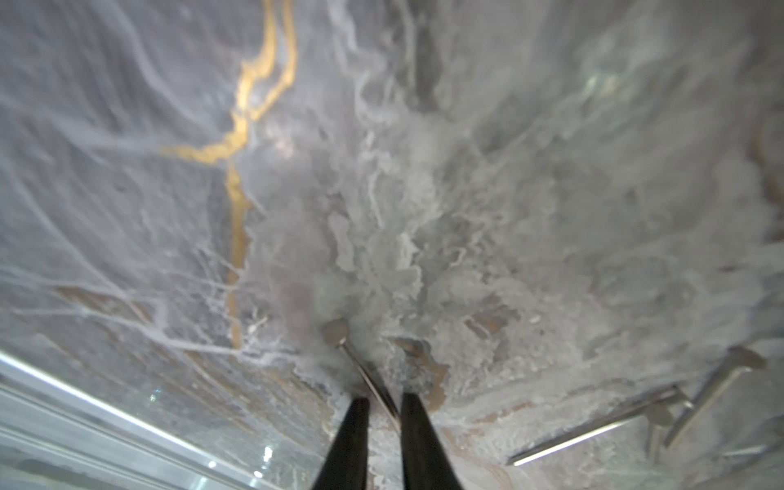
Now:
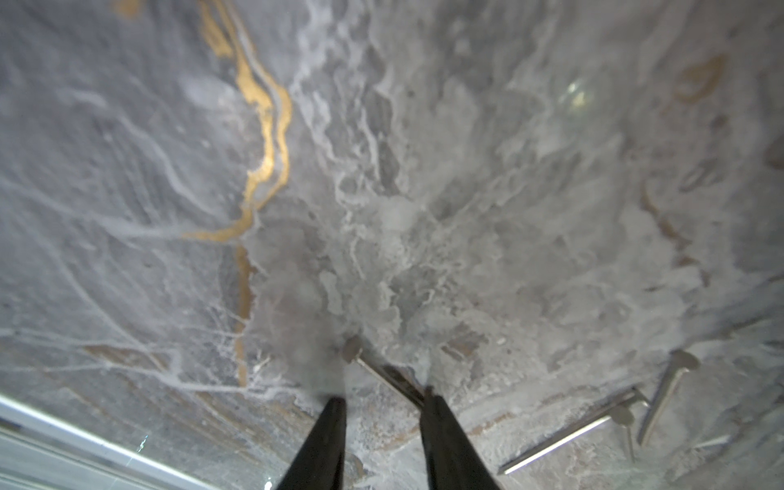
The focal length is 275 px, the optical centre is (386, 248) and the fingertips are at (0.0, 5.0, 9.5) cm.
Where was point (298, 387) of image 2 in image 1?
[298, 354]
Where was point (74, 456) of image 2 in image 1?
[59, 410]
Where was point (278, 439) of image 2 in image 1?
[274, 410]
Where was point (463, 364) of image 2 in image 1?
[487, 342]
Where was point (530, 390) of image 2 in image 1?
[558, 378]
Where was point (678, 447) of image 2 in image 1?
[705, 453]
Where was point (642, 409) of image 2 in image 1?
[681, 410]
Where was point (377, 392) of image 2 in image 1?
[386, 367]
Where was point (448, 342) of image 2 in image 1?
[473, 315]
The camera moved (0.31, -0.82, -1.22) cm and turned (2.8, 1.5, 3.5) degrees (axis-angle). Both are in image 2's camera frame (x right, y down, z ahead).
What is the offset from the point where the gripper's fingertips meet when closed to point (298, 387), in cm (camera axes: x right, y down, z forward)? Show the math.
Same point in image 1: (298, 354)
Lens distortion: small, but non-square pixels can throw off triangulation
Depth by eye: about 8.8 cm
Right of the camera: about -2.8 cm
Down from the camera: about 4.2 cm
Offset = (right, down, depth) - fingertips = (-2.8, 4.2, 8.8) - (0.0, 5.0, 9.5) = (-2.8, -0.8, -0.7) cm
Is that point where the fingertips would close? maybe
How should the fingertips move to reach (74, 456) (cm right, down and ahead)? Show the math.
Same point in image 1: (59, 410)
Lens distortion: small
Without the rotation = (59, 410) rotated by (-2.8, -1.5, -3.5) degrees = (41, 456)
Parallax in x = 41 - 74 = -33 px
Pixels from centre = 41 - 386 = -345 px
Depth = (focal length * move right - pixels from centre * move ahead) / parallax = (275 * 0.31 - (-345) * (-1.22)) / (-33) = (85.25 - 420.9) / (-33) = -335.65 / (-33) = 10.2 cm
Right of the camera: about -11.7 cm
Down from the camera: about 7.3 cm
Offset = (right, down, depth) - fingertips = (-11.7, 7.3, 10.2) - (0.0, 5.0, 9.5) = (-11.7, 2.3, 0.7) cm
Is that point where the fingertips would close? no
